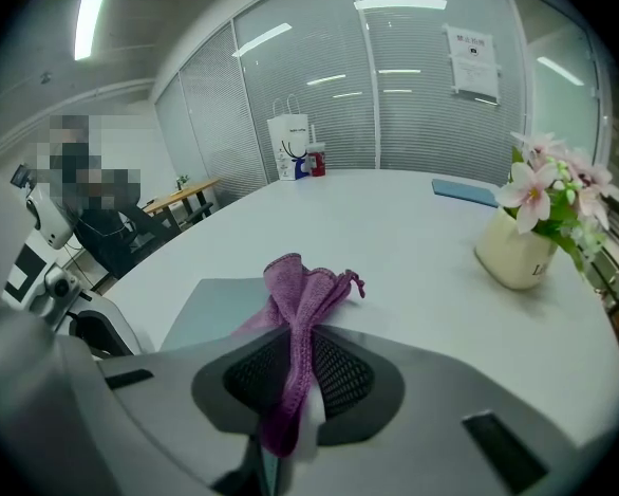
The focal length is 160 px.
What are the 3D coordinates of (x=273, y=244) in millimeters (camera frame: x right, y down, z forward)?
(-63, -6, 272)

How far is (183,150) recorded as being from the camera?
1933 mm

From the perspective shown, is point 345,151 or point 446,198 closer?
point 446,198

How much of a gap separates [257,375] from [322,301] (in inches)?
2.44

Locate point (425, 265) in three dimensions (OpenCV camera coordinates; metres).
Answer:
(0.155, 0.024, 0.189)

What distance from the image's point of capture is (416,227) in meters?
0.262

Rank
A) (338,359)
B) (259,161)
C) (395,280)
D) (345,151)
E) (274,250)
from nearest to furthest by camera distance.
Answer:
(338,359) < (395,280) < (274,250) < (345,151) < (259,161)

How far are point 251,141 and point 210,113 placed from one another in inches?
30.67

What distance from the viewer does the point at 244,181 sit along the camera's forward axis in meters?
1.760

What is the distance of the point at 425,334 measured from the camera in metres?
0.122

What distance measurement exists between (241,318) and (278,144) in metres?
0.713

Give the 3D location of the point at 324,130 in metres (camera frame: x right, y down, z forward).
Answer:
(0.132, -0.945, 1.125)

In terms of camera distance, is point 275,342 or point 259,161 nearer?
point 275,342

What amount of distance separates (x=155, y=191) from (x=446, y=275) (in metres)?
3.758

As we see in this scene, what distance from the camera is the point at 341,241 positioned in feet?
0.840

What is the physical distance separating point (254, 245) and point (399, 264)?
0.774ft

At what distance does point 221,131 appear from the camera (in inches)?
58.36

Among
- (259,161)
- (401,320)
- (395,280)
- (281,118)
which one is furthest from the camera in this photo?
(259,161)

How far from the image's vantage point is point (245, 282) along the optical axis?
193 millimetres

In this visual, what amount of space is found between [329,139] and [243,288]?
1.366 meters

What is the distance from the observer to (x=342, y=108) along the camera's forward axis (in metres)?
0.968

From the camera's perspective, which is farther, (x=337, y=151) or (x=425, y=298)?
(x=337, y=151)

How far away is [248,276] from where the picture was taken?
214 millimetres
